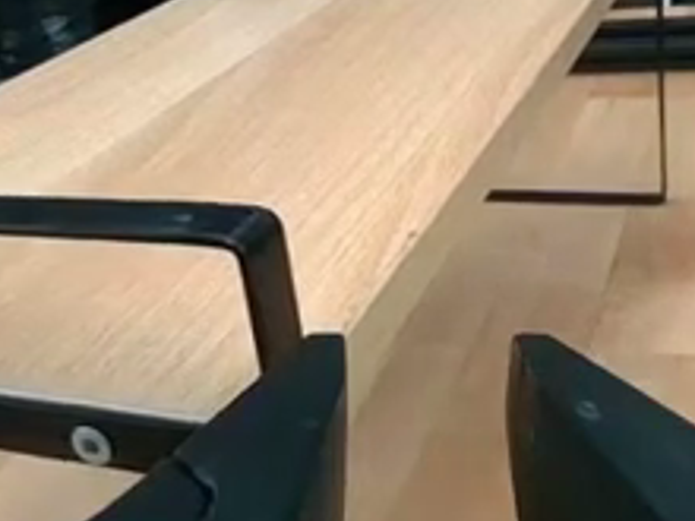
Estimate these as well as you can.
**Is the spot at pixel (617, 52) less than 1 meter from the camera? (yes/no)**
Yes.

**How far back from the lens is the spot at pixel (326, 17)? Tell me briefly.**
Looks like 0.384 meters.

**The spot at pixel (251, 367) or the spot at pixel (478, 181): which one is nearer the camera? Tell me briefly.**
the spot at pixel (251, 367)

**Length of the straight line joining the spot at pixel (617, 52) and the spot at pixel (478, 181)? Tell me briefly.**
~0.556 meters

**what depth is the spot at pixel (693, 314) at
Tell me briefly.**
Roughly 0.440 meters.

